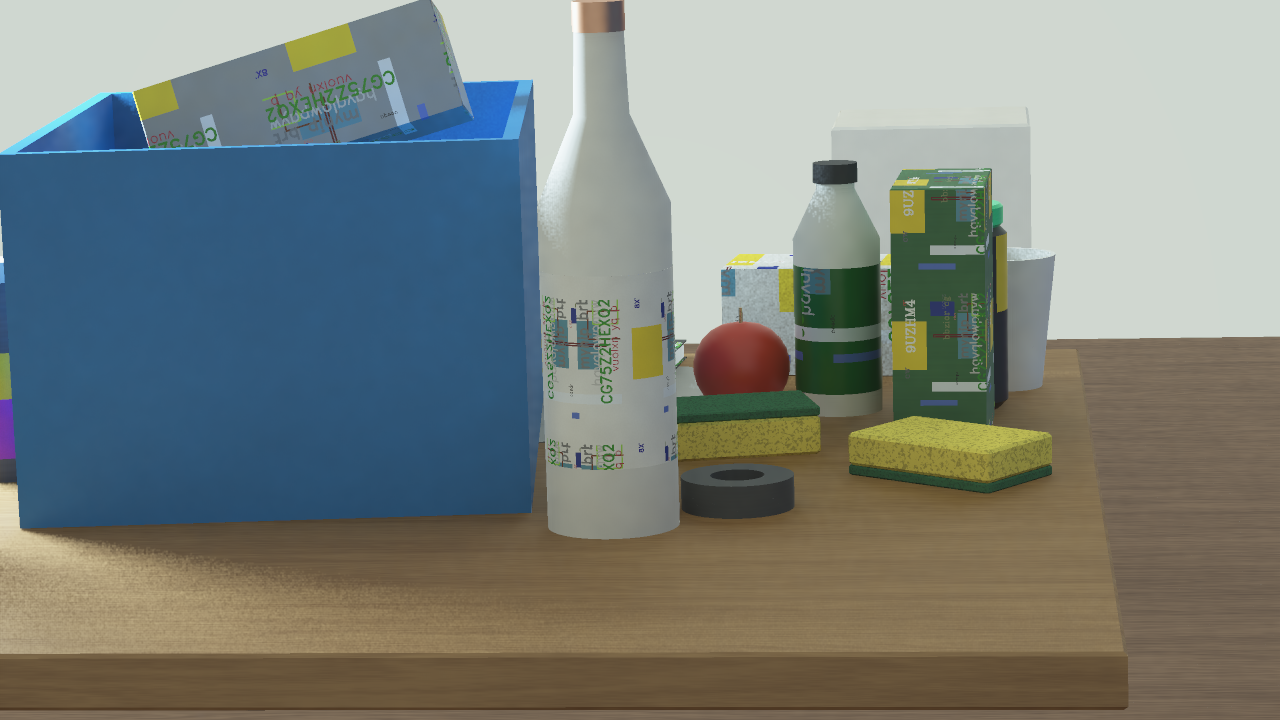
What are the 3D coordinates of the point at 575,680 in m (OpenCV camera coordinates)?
(-0.032, 0.158, 1.645)

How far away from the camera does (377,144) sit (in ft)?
6.32

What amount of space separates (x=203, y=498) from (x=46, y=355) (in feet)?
0.40

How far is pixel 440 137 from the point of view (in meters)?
2.32

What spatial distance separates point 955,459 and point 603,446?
23.6cm

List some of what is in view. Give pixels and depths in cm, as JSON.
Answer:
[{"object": "box", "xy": [319, 88], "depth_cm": 213.6}]

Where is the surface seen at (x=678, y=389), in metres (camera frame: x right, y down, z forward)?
(0.027, 0.021, 2.350)

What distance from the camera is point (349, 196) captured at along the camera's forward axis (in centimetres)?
193.0

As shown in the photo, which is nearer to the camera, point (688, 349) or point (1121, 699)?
point (1121, 699)

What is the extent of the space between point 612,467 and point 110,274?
0.32 meters

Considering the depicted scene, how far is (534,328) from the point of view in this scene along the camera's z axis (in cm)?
215.4

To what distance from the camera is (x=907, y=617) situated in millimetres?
1694

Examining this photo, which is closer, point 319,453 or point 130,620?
point 130,620

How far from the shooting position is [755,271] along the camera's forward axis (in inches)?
93.96

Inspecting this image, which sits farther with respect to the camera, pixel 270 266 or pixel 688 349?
pixel 688 349

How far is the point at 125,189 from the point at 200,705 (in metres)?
0.38

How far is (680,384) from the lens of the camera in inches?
93.29

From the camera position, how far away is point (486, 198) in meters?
1.93
